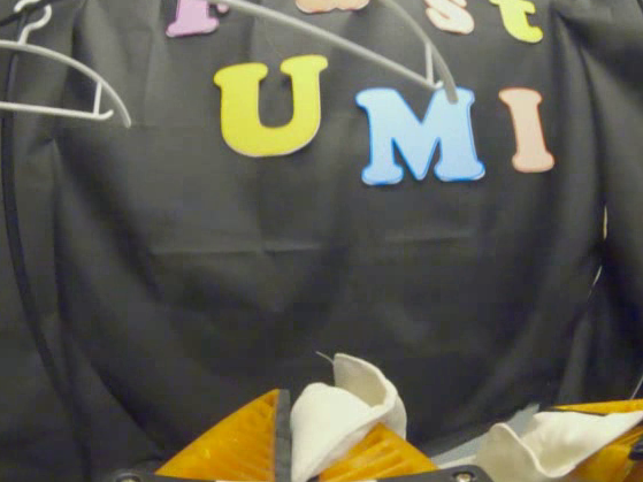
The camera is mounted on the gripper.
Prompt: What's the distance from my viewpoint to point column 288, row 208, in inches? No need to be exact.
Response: 35 in

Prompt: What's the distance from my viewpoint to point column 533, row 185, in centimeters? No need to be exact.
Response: 86 cm

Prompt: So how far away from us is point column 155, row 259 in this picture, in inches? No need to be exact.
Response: 36 in

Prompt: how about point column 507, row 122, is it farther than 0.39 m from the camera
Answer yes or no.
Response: Yes

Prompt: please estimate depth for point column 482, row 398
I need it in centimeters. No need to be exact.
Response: 90 cm

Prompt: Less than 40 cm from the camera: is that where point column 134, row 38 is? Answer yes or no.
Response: No

